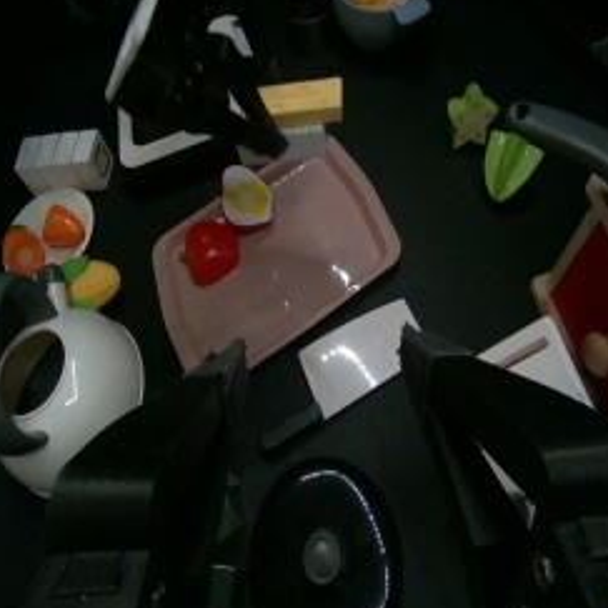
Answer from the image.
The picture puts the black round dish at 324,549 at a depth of 27 centimeters.
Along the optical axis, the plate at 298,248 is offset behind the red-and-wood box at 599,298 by 11 centimeters.
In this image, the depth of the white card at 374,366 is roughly 34 centimeters.
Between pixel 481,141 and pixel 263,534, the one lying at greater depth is pixel 481,141.
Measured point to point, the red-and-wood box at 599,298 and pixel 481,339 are 9 centimeters apart.
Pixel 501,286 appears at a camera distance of 35 centimeters.
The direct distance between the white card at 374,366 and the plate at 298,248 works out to 12 centimeters.
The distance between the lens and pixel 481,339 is 34 centimeters.
